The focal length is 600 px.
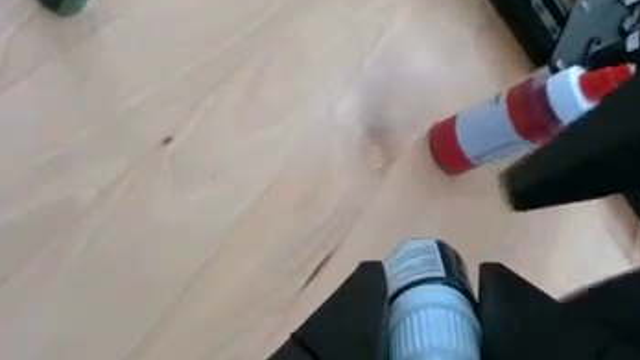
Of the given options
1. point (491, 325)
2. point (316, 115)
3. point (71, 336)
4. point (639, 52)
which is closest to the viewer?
point (491, 325)

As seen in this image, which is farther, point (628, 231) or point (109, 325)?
point (628, 231)

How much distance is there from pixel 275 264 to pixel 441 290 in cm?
17.5

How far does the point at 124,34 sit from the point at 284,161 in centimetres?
8.8

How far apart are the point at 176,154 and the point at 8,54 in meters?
0.069

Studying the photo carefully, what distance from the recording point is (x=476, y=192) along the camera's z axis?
0.374 metres

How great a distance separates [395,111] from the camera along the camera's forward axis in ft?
1.143

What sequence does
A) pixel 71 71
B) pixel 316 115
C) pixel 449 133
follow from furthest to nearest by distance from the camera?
pixel 449 133 → pixel 316 115 → pixel 71 71

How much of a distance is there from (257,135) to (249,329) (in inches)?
3.47

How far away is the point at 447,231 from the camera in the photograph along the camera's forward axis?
0.345 meters

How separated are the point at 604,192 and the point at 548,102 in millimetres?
216

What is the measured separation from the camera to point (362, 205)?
0.309 metres

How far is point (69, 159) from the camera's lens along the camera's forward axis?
228 mm

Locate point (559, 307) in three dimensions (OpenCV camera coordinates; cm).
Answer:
(3.4, 1.8, 8.2)

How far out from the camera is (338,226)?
29.6 centimetres

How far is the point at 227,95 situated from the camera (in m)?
0.279

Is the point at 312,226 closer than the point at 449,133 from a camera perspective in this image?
Yes

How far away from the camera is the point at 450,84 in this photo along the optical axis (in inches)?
15.41

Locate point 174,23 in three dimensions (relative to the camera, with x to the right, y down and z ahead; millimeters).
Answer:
(-64, -69, 274)

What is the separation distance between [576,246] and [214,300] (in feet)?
0.980

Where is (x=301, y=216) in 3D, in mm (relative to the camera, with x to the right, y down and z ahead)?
(-8, 17, 284)

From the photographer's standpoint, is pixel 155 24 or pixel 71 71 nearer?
pixel 71 71

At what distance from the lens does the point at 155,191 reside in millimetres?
244
